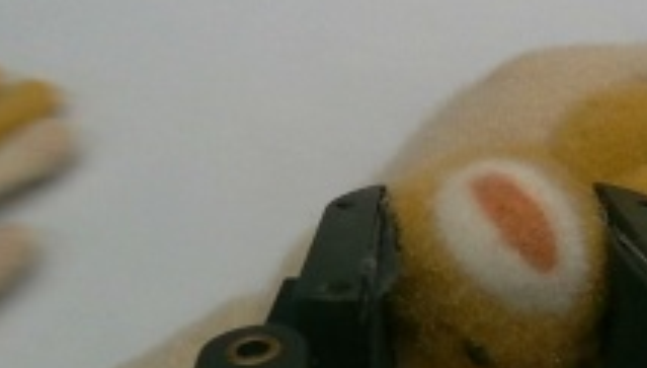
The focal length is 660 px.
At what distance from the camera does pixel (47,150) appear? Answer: 22.8 cm
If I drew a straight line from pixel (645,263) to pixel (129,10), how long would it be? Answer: 23.7 cm
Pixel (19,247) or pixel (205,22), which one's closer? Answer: Pixel (19,247)
